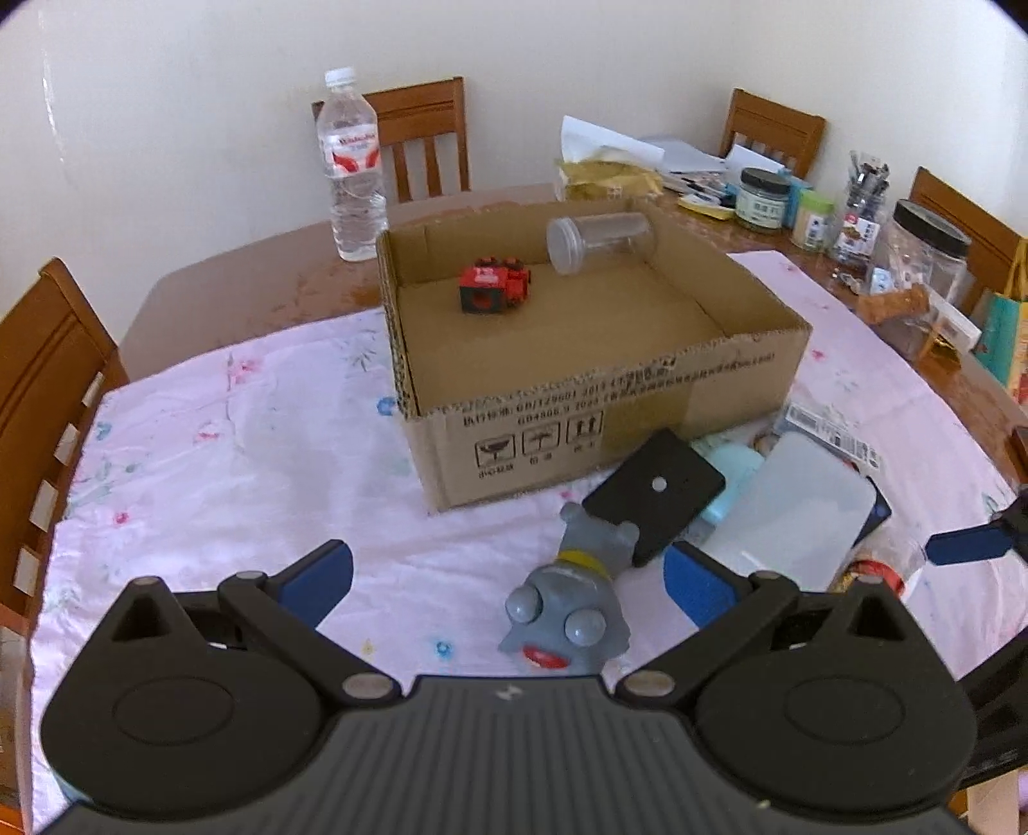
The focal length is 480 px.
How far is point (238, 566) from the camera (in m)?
0.235
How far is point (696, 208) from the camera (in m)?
0.578
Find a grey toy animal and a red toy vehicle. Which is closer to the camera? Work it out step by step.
Grey toy animal: at (565, 616), depth ≈ 18.6 cm
Red toy vehicle: at (490, 285), depth ≈ 35.5 cm
Comparison: 18.6 < 35.5
Answer: grey toy animal
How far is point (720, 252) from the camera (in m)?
0.325
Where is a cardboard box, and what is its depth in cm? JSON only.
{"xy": [540, 392], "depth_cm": 21.8}
